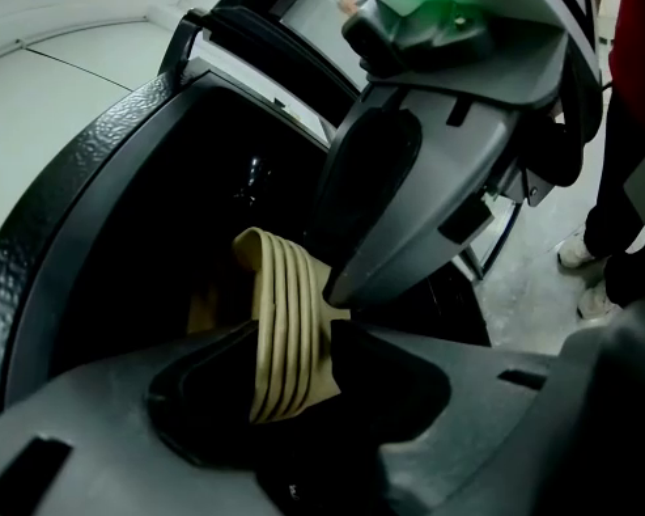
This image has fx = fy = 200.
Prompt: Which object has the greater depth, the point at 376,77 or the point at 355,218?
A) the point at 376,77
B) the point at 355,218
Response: B)

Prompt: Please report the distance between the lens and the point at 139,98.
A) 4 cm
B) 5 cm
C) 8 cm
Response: B)

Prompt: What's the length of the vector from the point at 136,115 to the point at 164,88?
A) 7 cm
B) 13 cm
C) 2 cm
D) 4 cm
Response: D)

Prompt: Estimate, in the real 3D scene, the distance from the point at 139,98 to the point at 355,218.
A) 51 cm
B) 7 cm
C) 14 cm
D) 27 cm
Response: C)

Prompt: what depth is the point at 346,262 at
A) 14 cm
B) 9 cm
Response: B)

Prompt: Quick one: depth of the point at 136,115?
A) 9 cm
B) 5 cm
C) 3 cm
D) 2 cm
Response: B)

